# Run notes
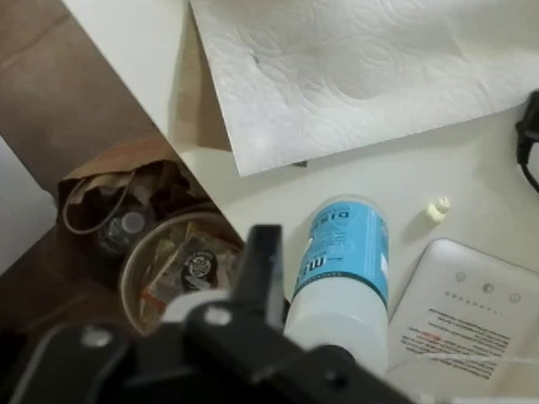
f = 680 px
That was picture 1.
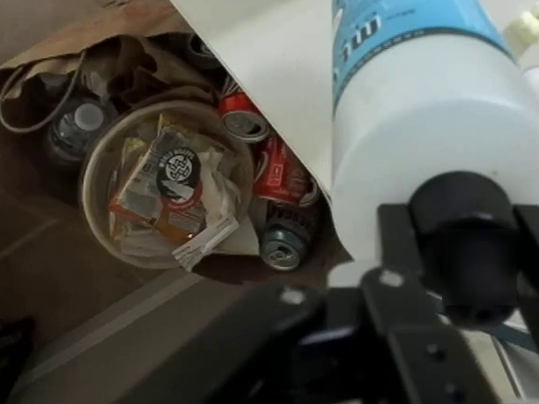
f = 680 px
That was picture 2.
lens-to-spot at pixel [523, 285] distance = 6 in
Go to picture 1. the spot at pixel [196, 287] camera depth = 38 in
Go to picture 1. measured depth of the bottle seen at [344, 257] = 17 in
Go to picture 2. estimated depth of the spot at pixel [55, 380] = 52 in
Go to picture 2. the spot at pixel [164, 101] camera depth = 30 in
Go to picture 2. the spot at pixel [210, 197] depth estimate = 32 in
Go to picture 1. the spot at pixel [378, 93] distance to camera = 19 in
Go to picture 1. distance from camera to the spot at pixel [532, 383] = 23 in
